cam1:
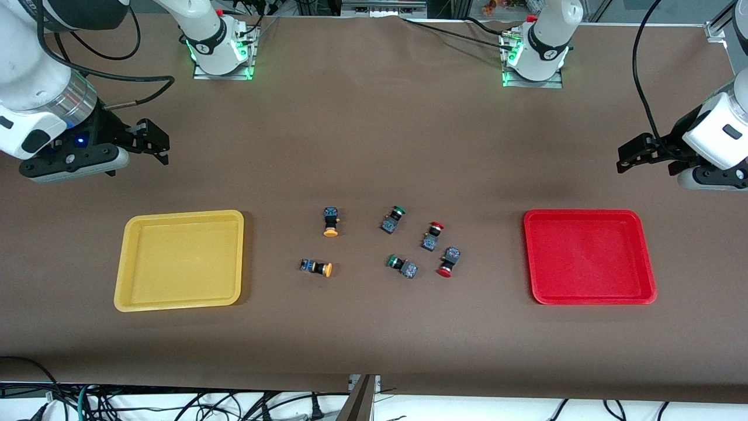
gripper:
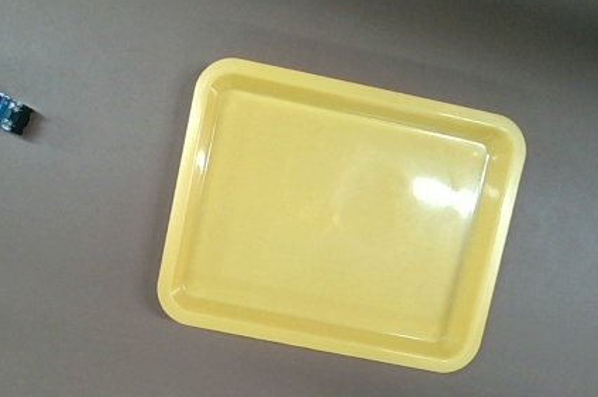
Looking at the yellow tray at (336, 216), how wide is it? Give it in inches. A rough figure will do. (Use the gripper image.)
13
